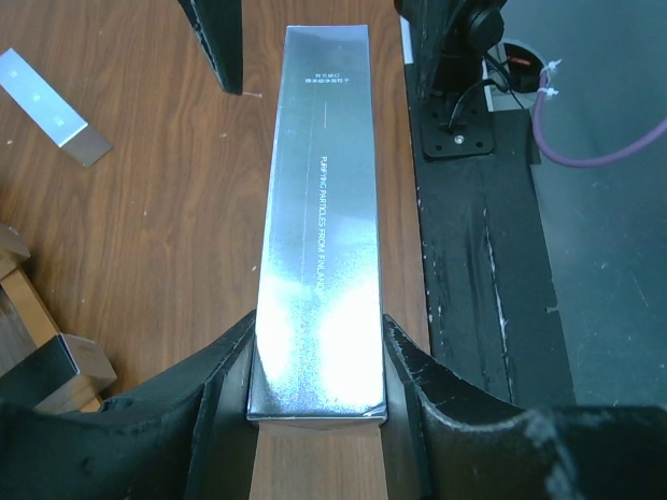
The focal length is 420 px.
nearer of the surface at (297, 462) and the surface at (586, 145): surface at (297, 462)
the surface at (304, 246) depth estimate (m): 0.13
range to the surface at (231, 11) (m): 0.19
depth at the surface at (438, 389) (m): 0.08
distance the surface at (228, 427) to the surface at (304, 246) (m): 0.06
